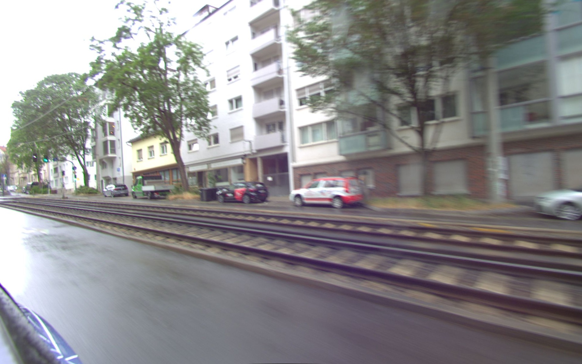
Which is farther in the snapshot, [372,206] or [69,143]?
[69,143]

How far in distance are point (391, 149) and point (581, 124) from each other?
8.23 metres

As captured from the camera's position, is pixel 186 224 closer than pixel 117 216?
Yes

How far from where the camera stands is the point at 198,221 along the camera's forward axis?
11.6 meters

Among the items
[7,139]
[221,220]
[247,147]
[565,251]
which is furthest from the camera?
[7,139]

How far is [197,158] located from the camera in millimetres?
31525

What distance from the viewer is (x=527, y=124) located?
44.7 ft

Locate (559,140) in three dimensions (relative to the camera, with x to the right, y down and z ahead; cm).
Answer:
(1208, -172, 1340)

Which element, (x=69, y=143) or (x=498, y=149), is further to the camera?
(x=69, y=143)

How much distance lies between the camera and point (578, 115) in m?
12.6

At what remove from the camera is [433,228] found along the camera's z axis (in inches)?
333

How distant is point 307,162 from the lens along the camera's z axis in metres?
22.5

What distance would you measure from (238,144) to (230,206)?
7.81 metres

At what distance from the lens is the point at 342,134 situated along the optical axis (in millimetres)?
20426

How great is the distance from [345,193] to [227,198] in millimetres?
9473

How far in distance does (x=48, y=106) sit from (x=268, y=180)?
111ft

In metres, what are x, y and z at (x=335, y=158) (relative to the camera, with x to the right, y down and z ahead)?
(3.40, -1.51, 20.97)

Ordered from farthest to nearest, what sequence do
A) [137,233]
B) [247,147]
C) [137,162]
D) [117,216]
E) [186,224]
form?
1. [137,162]
2. [247,147]
3. [117,216]
4. [186,224]
5. [137,233]

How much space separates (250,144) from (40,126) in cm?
3226

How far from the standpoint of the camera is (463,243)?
24.2ft

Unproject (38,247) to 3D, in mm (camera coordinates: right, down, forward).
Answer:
(-6525, 1682, 7941)

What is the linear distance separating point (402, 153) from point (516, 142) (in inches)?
214

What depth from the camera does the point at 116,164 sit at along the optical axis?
153 feet
